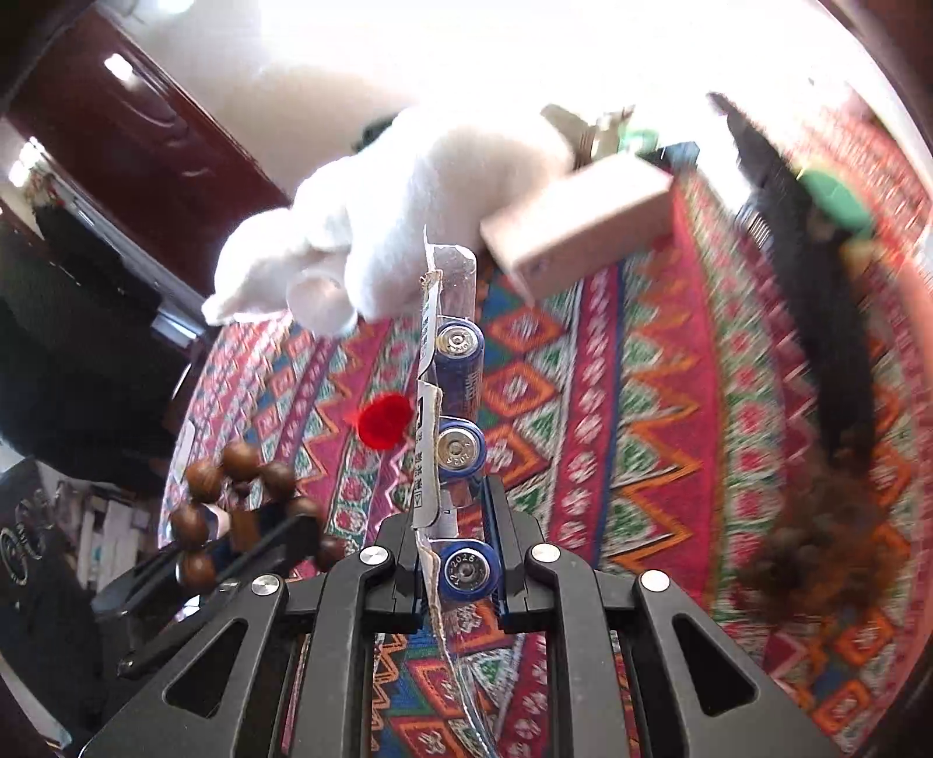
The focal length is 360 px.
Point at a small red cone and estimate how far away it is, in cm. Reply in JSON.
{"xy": [383, 420], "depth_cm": 20.6}
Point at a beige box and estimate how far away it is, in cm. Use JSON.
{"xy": [583, 222], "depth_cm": 16.9}
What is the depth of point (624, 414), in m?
0.150
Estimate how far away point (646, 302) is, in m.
0.168
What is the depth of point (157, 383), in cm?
152.9
